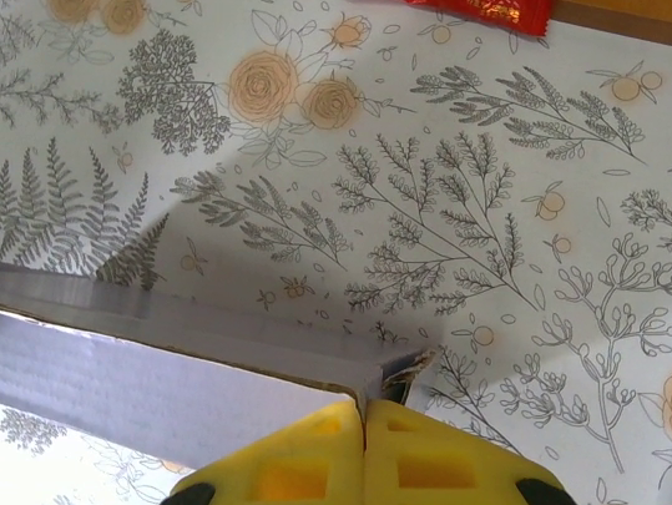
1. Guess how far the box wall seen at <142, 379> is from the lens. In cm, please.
The camera is 9.8 centimetres from the box wall seen at <142, 379>.
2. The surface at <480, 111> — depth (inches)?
About 9.1 inches.
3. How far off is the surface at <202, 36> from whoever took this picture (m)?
Roughly 0.276 metres.
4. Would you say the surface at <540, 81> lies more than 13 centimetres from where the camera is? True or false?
True.
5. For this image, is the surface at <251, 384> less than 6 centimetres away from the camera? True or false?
False.
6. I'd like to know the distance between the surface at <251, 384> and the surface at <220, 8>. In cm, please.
Around 25.0 centimetres.
